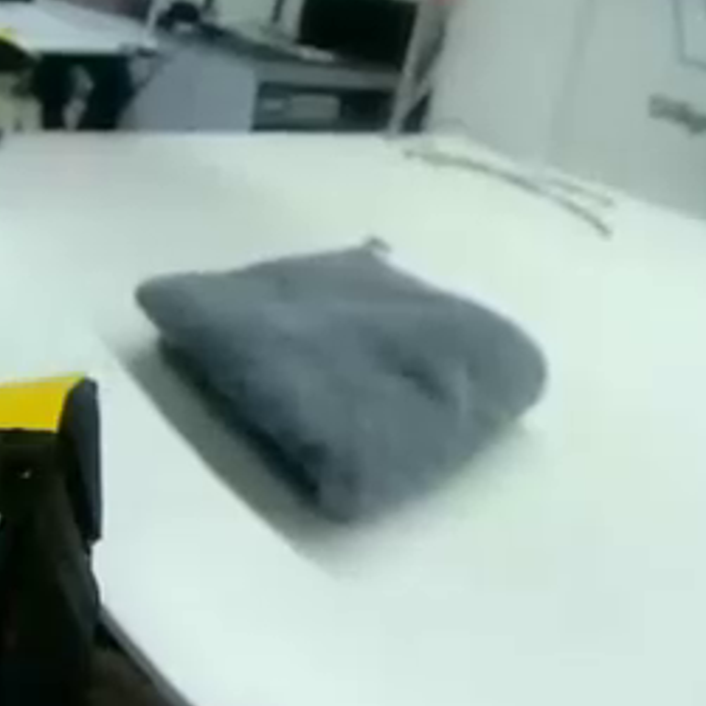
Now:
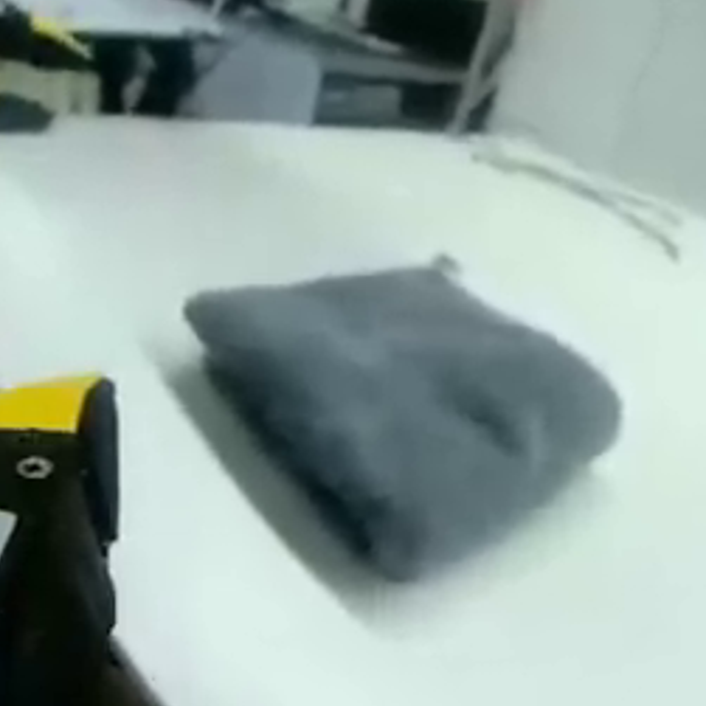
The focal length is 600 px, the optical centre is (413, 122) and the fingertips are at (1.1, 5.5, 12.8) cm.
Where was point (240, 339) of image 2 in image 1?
[188, 319]
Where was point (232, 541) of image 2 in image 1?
[188, 495]
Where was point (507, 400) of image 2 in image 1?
[436, 359]
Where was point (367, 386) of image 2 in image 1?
[303, 351]
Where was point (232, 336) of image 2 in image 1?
[180, 318]
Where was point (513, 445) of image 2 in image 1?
[441, 397]
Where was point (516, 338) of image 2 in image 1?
[443, 306]
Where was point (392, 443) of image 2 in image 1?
[327, 397]
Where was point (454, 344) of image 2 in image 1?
[385, 313]
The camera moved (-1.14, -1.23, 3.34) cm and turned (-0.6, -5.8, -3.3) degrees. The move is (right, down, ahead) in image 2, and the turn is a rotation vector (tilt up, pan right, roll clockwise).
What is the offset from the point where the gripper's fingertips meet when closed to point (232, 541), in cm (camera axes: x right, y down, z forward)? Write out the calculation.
In image 1: (188, 495)
Lens distortion: too large to triangulate
Estimated depth: about 19.7 cm
Right of the camera: about -7.6 cm
Down from the camera: about 17.5 cm
From the fingertips = (right, down, depth) - fingertips = (-7.6, 17.5, 19.7) - (1.1, 5.5, 12.8) = (-8.7, 12.0, 6.9) cm
Between the fingers? no
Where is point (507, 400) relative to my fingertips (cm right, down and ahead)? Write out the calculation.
In image 1: (436, 359)
Lens distortion: too large to triangulate
Estimated depth: about 26.8 cm
Right of the camera: about 4.6 cm
Down from the camera: about 13.6 cm
From the fingertips = (right, down, depth) - fingertips = (4.6, 13.6, 26.8) - (1.1, 5.5, 12.8) = (3.5, 8.1, 14.0) cm
Between the fingers? no
